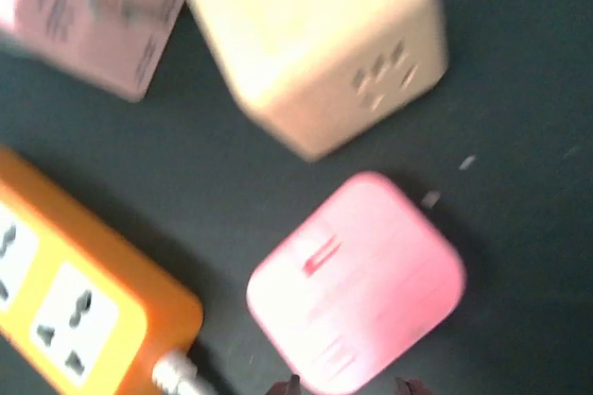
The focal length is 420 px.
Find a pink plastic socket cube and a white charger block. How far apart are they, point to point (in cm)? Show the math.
Pink plastic socket cube: at (366, 276), depth ≈ 13.4 cm
White charger block: at (316, 69), depth ≈ 10.9 cm
Gap across the image ≈ 5.8 cm
Depth gap = 13.4 - 10.9 = 2.5 cm
Total distance = sqrt(gap across the image^2 + depth gap^2) = sqrt(5.8^2 + 2.5^2) = 6.3 cm
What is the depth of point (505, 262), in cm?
13.7
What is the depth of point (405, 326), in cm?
13.1
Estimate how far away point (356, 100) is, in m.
0.130
